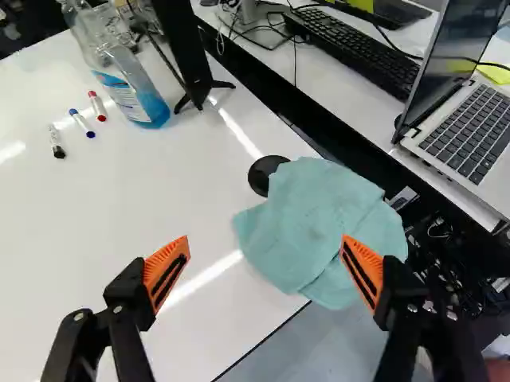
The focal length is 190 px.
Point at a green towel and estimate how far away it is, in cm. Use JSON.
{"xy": [311, 219], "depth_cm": 24.1}
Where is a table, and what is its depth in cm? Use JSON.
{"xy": [96, 216], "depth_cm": 32.3}
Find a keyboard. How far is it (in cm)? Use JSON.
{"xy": [358, 48], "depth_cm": 44.2}
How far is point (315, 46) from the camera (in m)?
0.505
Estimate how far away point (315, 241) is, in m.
0.233
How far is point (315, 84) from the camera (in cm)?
43.4
